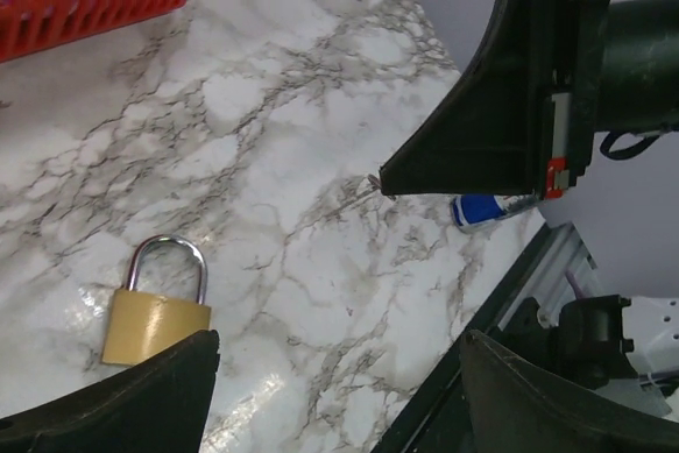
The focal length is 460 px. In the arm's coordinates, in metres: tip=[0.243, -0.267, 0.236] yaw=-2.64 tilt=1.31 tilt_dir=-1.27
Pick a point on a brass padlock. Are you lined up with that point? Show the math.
Brass padlock: at (148, 323)
Spot straight below the gripper: (160, 403)
Offset right in the image ≈ -0.020 m
Offset up in the image ≈ 0.050 m
Image right, in the arm's axes = (cos(yaw), sin(yaw)) = (cos(-2.64), sin(-2.64)) = (-0.877, -0.481)
Image up, in the arm's axes = (-sin(yaw), cos(yaw)) = (0.481, -0.877)
Move = offset right × image right + offset up × image up = -0.020 × (-0.877, -0.481) + 0.050 × (0.481, -0.877) = (0.042, -0.034) m
Target = tip + move = (0.243, -0.267) + (0.042, -0.034) = (0.285, -0.301) m
Distance to move = √(0.042² + (-0.034)²) = 0.054 m
Lined up (within 0.02 m)? 0.054 ≥ 0.02, so no
